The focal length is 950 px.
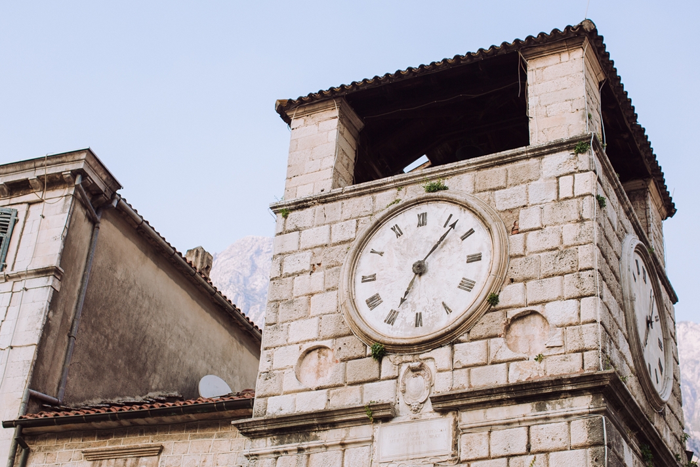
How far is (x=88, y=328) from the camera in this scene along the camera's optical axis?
13551mm

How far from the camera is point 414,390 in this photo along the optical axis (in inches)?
330

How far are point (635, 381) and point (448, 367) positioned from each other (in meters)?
1.92

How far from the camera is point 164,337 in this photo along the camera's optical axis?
14979 millimetres

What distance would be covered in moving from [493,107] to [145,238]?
21.4 feet

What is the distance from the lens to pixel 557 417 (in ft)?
25.1

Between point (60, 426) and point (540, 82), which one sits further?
point (60, 426)

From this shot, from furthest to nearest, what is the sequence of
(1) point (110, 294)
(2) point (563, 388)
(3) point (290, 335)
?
(1) point (110, 294), (3) point (290, 335), (2) point (563, 388)

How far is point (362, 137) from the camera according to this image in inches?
462

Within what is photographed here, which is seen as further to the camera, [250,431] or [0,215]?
[0,215]

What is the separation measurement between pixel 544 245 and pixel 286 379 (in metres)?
2.76

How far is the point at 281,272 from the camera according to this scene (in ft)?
32.5

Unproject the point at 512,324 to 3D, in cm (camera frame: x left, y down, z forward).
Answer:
(-144, 80, 837)

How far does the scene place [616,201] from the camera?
964 cm

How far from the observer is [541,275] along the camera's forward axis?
333 inches

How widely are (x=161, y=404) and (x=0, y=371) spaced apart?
2749 millimetres

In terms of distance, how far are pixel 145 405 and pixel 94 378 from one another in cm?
225

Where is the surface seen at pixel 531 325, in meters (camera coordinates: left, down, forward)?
(-1.60, 0.81, 8.29)

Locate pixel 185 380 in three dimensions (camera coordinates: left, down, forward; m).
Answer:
(2.65, 2.37, 15.31)

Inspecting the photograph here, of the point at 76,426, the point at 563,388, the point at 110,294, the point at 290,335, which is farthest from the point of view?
the point at 110,294

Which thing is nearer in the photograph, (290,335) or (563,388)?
(563,388)

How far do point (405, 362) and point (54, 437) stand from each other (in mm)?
5381

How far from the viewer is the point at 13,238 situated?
14.0 meters
